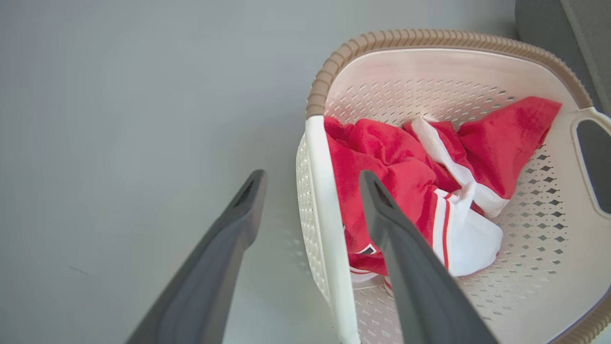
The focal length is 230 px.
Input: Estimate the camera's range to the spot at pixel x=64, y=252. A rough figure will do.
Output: 18 cm
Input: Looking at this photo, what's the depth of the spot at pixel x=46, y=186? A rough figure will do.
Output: 18 cm
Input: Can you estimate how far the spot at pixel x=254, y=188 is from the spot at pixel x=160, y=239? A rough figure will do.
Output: 15 cm
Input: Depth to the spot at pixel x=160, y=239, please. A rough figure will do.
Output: 19 cm
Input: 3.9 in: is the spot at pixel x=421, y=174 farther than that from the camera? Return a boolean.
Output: True
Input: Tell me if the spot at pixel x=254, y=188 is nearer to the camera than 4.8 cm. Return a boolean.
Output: False
